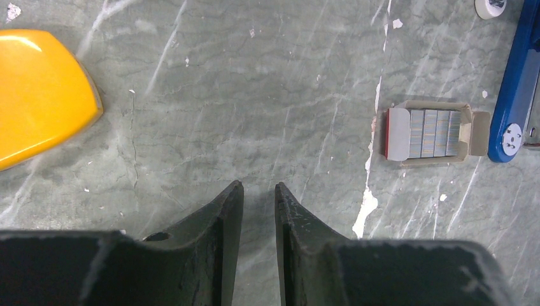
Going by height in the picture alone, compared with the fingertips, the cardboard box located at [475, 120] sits higher.
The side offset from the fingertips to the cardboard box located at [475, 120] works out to 0.164 m right.
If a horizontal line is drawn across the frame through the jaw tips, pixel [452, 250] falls below it.
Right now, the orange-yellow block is 0.097 m from the gripper tips.
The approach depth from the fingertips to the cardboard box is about 0.073 m.
